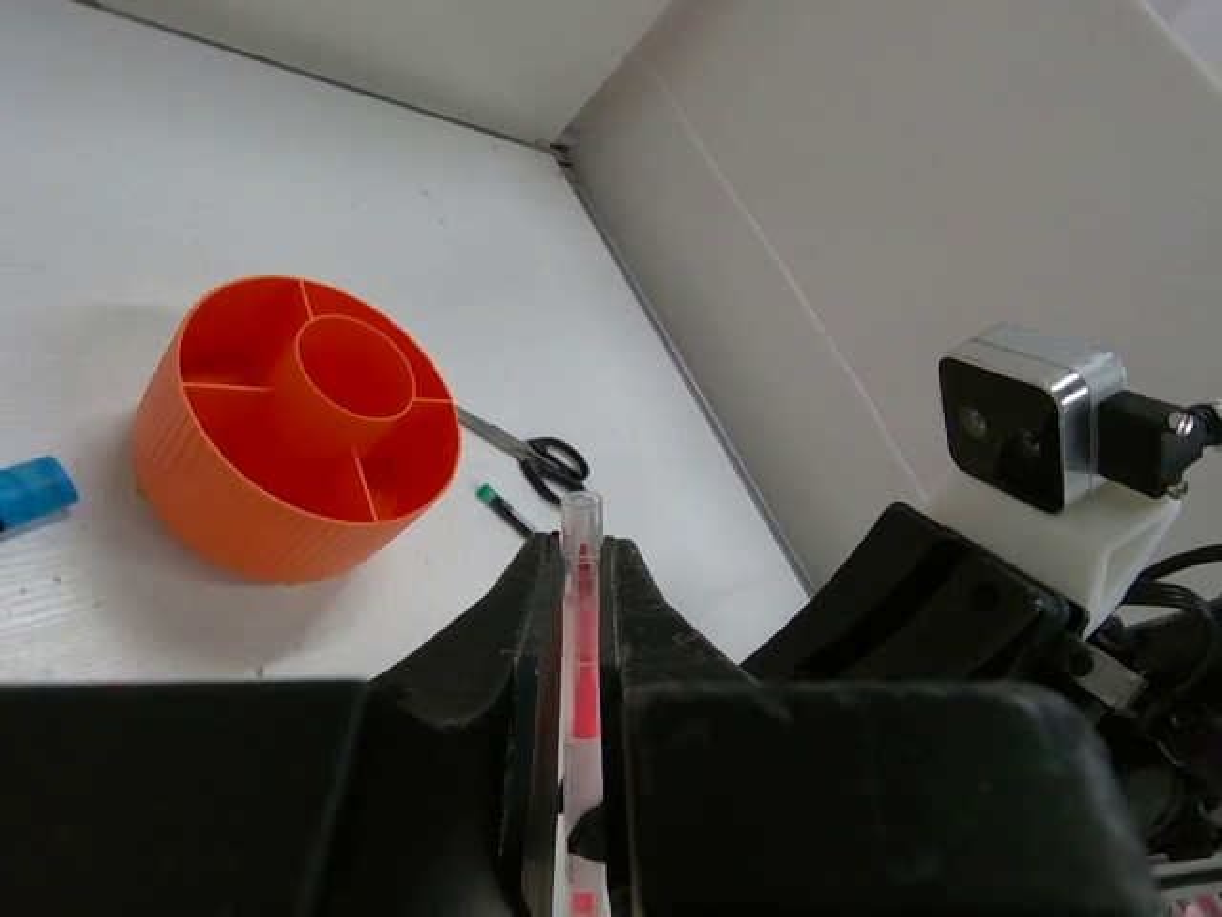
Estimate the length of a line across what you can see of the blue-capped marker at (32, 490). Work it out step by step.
Actual size ≈ 2.6 cm
Opposite edges: (24, 462), (41, 517)
Apparent size = √((41 - 24)² + (517 - 462)²) = 58 px
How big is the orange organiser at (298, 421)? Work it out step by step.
Actual size ≈ 13.6 cm
Opposite edges: (163, 360), (425, 510)
Apparent size = √((425 - 163)² + (510 - 360)²) = 302 px
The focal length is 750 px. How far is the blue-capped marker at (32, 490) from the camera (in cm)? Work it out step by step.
Depth = focal length × actual size / apparent size = 750 × 2.6 / 58 = 33.6 cm
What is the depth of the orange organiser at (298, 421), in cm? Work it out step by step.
Depth = focal length × actual size / apparent size = 750 × 13.6 / 302 = 33.8 cm
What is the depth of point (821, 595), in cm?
20.3
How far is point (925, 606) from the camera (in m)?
0.19
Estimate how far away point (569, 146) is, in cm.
98.8
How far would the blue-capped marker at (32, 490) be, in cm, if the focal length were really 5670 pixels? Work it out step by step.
Depth = focal length × actual size / apparent size = 5670 × 2.6 / 58 = 254.2 cm
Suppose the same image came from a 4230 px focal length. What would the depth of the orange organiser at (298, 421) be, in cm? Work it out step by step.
Depth = focal length × actual size / apparent size = 4230 × 13.6 / 302 = 190.5 cm
